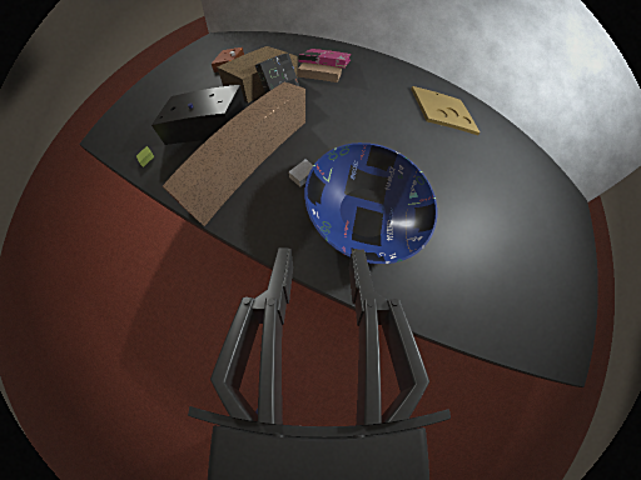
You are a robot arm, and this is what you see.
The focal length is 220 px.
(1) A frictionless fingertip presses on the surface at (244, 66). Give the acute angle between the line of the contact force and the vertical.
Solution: approximately 0°
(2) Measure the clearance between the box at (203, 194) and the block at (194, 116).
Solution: approximately 4.1 cm
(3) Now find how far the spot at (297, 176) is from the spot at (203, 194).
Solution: approximately 12.5 cm
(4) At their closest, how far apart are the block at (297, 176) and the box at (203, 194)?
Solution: approximately 5.2 cm
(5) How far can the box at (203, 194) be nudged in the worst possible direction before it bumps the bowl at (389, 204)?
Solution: approximately 8.8 cm
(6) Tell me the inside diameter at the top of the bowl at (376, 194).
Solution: approximately 15.8 cm
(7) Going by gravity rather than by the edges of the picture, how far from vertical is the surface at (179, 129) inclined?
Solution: approximately 0°
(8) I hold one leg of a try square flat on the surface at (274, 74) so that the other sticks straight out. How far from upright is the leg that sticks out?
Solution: approximately 68°
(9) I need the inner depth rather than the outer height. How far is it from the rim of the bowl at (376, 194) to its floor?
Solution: approximately 4.6 cm
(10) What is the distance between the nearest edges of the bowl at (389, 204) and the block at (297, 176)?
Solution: approximately 2.4 cm
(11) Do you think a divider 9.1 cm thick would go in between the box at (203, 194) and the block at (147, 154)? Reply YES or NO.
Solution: YES
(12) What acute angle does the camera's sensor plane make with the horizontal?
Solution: approximately 19°
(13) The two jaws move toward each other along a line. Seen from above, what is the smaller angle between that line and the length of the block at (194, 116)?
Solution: approximately 2°
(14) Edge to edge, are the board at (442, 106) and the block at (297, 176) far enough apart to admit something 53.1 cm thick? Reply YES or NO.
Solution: NO
